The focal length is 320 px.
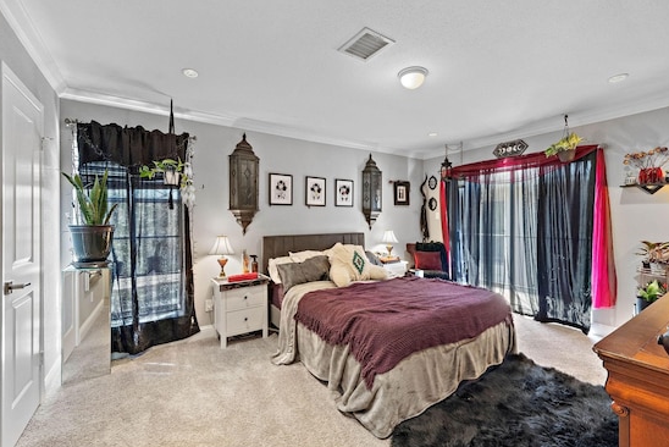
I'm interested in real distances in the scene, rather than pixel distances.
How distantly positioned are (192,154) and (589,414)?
413cm

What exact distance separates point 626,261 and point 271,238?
158 inches

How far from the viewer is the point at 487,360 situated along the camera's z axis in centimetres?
282

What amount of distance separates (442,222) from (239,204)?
11.2ft

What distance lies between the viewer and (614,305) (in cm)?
360

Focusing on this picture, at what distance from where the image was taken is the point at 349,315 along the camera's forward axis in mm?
2616

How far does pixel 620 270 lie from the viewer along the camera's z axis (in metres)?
3.54

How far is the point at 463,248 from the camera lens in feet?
16.8

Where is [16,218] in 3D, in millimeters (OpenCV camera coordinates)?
(-1929, -39, 1948)

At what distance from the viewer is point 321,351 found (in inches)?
109

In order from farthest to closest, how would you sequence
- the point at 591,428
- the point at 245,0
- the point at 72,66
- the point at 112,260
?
the point at 112,260 → the point at 72,66 → the point at 591,428 → the point at 245,0

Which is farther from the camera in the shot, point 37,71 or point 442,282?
point 442,282

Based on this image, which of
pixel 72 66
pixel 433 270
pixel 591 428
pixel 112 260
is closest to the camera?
pixel 591 428

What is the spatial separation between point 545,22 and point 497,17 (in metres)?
0.31

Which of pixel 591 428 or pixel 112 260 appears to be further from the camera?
pixel 112 260

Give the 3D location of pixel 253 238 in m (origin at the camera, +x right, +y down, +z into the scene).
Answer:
(-1.03, 0.18, 4.07)

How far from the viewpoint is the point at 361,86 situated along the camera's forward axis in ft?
9.42

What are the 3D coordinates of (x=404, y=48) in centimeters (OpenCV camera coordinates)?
(49, -124, 221)

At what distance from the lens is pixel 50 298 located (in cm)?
266

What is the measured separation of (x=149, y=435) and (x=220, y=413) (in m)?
0.43

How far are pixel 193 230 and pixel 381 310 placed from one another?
2272mm

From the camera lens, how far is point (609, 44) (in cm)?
215
